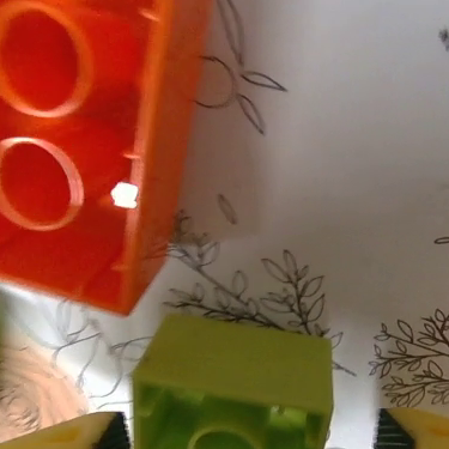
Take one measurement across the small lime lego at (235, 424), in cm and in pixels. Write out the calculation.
Actual size ≈ 3.1 cm
Opposite edges: (133, 404), (324, 443)
Size in pixels = √((324 − 133)² + (443 − 404)²) = 195 px
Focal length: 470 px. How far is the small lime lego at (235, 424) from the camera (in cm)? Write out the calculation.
Distance = focal length × actual size ÷ size in pixels = 470 × 3.1 ÷ 195 = 7.5 cm
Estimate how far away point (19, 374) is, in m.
0.11
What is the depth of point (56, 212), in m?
0.07
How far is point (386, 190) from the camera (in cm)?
7.8
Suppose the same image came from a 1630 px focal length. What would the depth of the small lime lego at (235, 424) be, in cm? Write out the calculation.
Distance = focal length × actual size ÷ size in pixels = 1630 × 3.1 ÷ 195 = 25.9 cm
